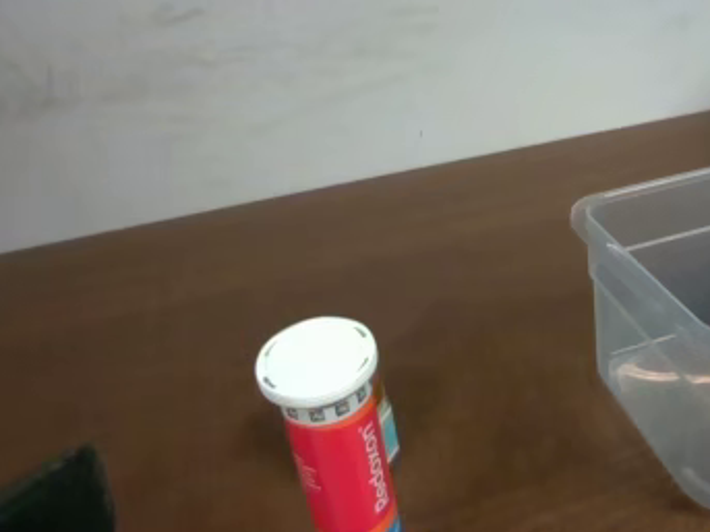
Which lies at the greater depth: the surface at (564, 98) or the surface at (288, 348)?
the surface at (564, 98)
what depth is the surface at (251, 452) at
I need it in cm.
approximately 36.1 cm
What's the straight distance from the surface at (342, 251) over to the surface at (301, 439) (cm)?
approximately 34.1 cm
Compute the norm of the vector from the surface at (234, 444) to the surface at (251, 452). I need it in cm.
approximately 1.2 cm
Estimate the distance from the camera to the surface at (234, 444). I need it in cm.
approximately 36.8 cm
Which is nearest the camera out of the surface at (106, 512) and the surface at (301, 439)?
the surface at (106, 512)
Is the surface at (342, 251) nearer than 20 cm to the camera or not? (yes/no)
no
